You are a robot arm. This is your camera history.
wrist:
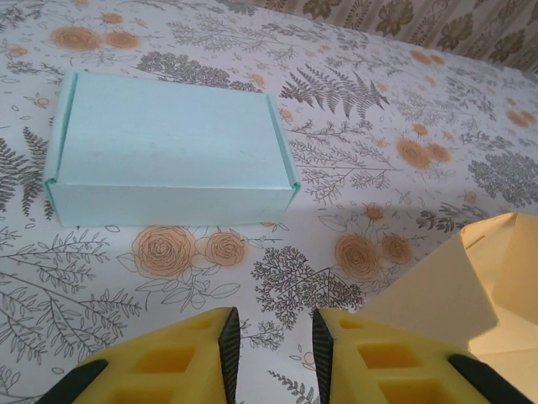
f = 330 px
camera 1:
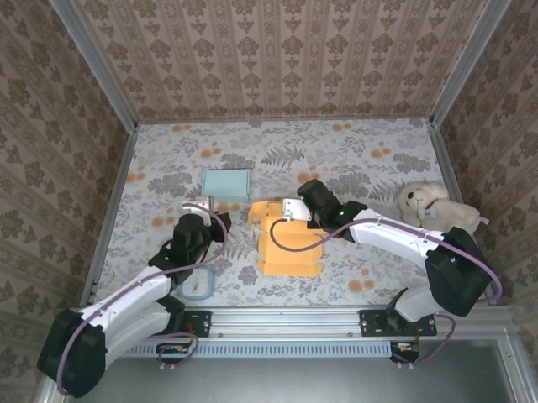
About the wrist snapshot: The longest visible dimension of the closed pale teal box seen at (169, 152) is 153 mm.
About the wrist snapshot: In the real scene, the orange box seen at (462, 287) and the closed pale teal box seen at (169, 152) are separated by 177 mm, point to point.
